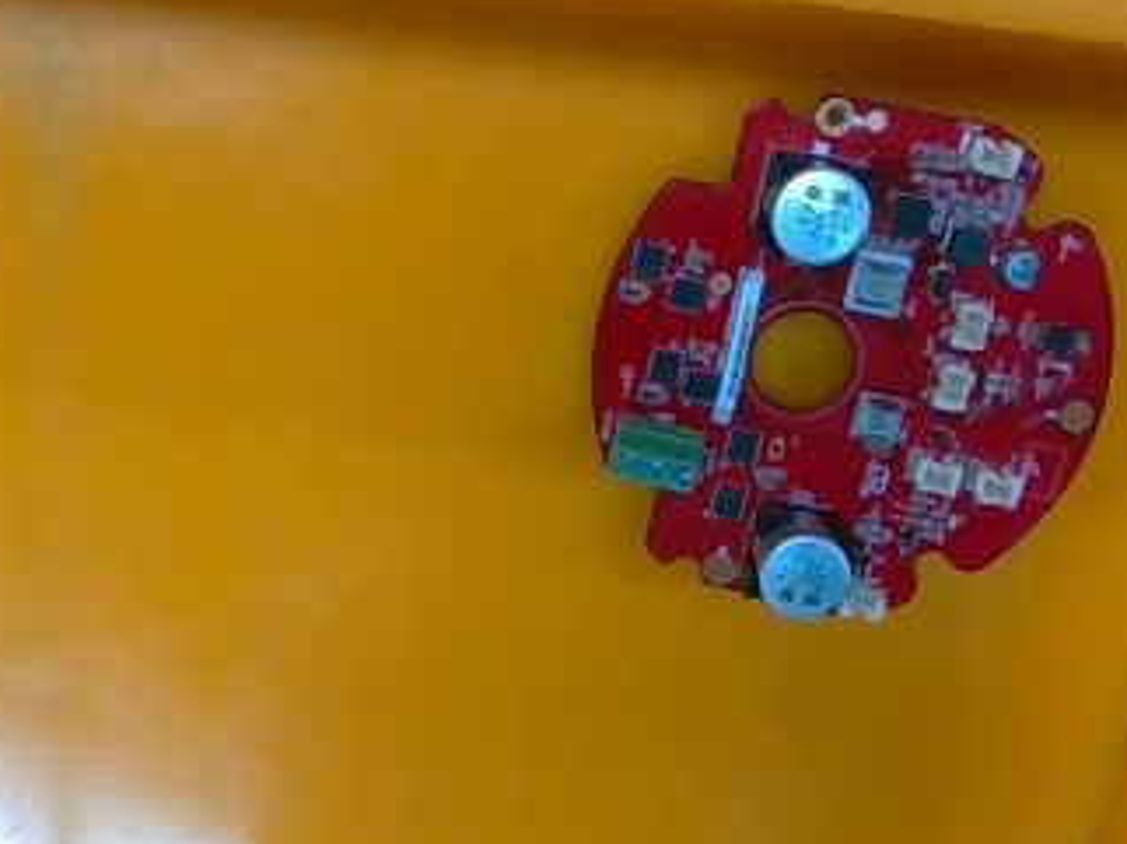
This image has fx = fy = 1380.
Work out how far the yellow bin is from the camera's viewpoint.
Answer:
23.2 centimeters
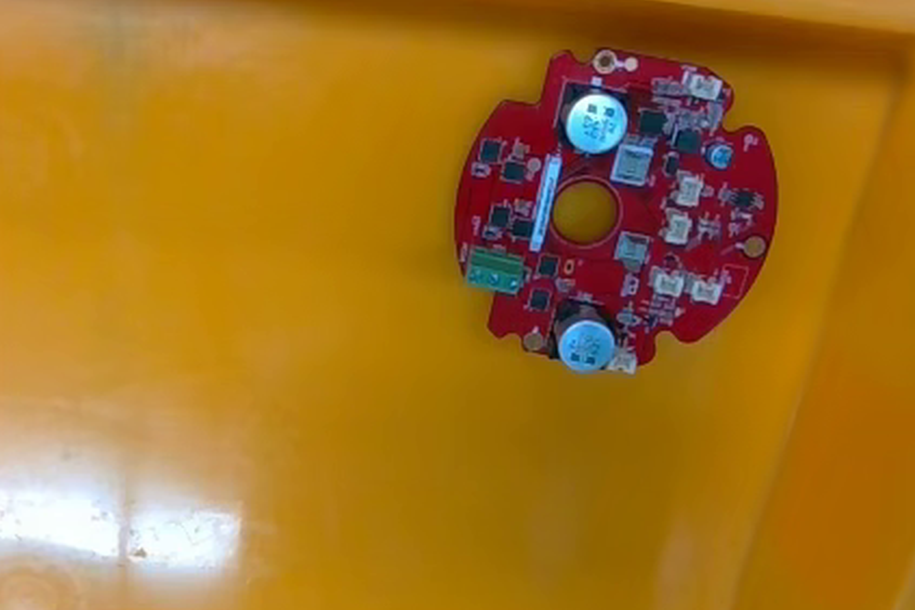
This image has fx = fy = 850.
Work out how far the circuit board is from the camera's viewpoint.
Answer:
24.3 centimeters
